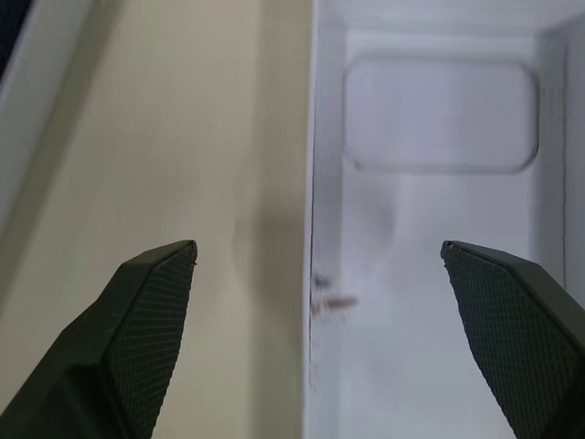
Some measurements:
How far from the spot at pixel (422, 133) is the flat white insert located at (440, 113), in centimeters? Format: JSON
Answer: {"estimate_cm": 1}
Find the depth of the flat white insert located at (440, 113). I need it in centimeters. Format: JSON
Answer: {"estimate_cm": 14}
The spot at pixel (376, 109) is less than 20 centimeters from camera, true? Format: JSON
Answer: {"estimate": true}
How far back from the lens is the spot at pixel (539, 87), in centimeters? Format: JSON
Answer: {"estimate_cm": 14}
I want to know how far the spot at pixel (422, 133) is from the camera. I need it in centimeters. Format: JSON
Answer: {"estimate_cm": 14}
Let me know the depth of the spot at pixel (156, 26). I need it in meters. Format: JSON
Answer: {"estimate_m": 0.13}
